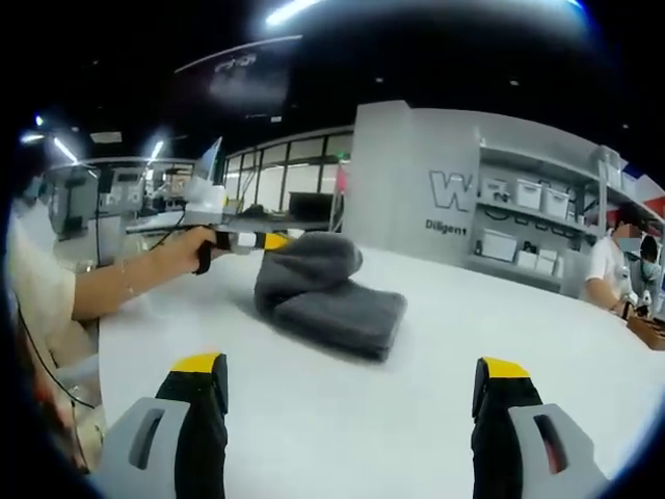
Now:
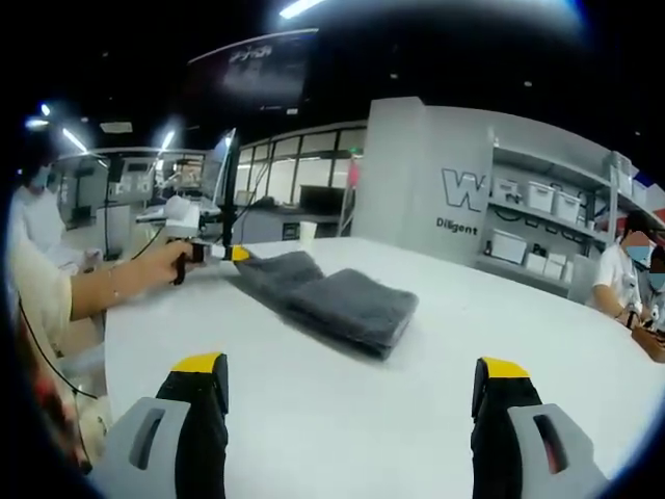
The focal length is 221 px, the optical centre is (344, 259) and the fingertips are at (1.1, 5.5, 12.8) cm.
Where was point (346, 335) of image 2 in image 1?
[341, 340]
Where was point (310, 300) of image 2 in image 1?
[303, 308]
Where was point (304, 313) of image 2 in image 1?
[299, 321]
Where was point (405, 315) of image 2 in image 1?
[396, 317]
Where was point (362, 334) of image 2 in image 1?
[357, 337]
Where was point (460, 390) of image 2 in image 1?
[456, 390]
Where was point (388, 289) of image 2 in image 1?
[377, 292]
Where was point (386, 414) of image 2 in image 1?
[383, 415]
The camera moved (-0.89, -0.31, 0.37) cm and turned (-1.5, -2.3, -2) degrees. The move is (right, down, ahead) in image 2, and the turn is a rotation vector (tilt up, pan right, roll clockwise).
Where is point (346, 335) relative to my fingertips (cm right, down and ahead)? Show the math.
Match in image 1: (341, 340)
Lens distortion: small
Corrected for the turn = (341, 340) rotated by (1.5, 2.3, 2) degrees = (347, 334)
Disparity in x = 347 - 346 = 1 px, too small to triangulate
Estimated depth ≈ 27.9 cm
Right of the camera ≈ 0.3 cm
Down from the camera ≈ 10.0 cm
Offset = (right, down, depth) - fingertips = (0.3, 10.0, 27.9) - (1.1, 5.5, 12.8) = (-0.8, 4.5, 15.1) cm
If I closed now, would that point be between the fingertips? no
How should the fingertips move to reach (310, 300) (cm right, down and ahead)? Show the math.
Match in image 1: (303, 308)
Lens distortion: small
Corrected for the turn = (303, 308) rotated by (1.5, 2.3, 2) degrees = (311, 300)
Disparity in x = 311 - 310 = 1 px, too small to triangulate
Estimated depth ≈ 30.1 cm
Right of the camera = (x - centre x) · depth / focal length = (310 - 344) · 30.1 / 221 = -4.6 cm
Down from the camera = (y - centre y) · depth / focal length = (300 - 259) · 30.1 / 221 = 5.6 cm
Offset = (right, down, depth) - fingertips = (-4.6, 5.6, 30.1) - (1.1, 5.5, 12.8) = (-5.7, 0.1, 17.3) cm
If I closed now, would that point be between the fingertips? no
